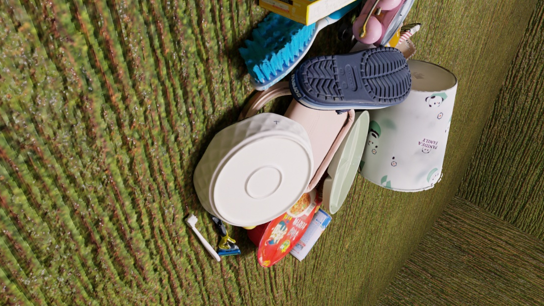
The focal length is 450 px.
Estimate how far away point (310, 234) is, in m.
1.109
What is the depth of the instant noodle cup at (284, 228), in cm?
93.7
